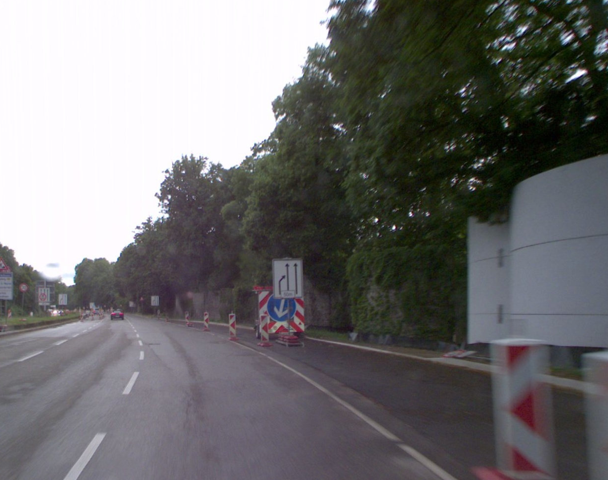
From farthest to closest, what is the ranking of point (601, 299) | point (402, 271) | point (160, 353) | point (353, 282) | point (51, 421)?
point (353, 282) > point (402, 271) > point (160, 353) > point (601, 299) > point (51, 421)

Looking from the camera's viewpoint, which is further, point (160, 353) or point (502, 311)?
point (160, 353)

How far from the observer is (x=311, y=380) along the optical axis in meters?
9.85

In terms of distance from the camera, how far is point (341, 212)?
2924cm

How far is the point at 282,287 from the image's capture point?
2009cm

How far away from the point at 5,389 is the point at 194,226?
160 ft

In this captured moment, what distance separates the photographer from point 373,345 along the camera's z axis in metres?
19.2

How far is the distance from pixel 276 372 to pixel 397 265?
12.3 meters

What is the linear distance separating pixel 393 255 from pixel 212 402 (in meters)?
15.8

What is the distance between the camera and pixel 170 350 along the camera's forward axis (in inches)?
654

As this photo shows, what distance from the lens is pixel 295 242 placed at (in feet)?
95.6

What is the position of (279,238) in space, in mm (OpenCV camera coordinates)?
(-1703, -50, 29108)

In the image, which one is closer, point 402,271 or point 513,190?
point 513,190

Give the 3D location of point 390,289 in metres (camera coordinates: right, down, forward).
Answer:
(3.47, 2.23, 22.33)

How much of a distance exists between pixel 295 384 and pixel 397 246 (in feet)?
59.9

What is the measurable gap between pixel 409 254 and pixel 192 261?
3844 cm

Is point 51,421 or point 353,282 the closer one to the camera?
point 51,421

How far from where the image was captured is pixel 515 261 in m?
13.0

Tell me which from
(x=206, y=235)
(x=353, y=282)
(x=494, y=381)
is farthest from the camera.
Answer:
(x=206, y=235)

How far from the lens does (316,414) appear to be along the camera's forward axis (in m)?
6.73

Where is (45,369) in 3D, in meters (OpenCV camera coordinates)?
(-6.24, 3.05, 10.30)

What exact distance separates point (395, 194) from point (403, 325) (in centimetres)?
688

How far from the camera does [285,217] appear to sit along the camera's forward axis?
2919cm
